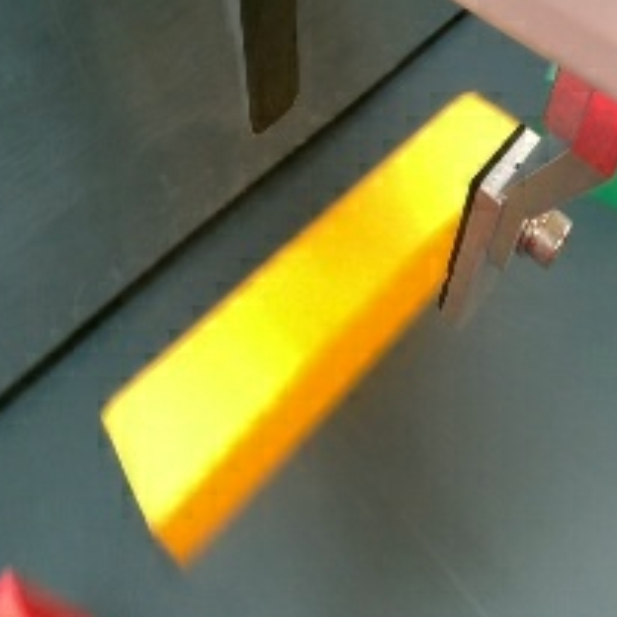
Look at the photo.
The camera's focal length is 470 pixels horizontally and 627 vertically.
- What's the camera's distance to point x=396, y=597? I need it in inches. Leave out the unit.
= 6.3
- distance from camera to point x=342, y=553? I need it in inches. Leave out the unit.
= 6.6
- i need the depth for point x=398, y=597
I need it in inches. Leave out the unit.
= 6.3
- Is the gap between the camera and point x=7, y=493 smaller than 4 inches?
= no
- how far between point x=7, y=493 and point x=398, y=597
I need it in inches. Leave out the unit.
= 6.0
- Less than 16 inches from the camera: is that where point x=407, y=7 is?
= yes
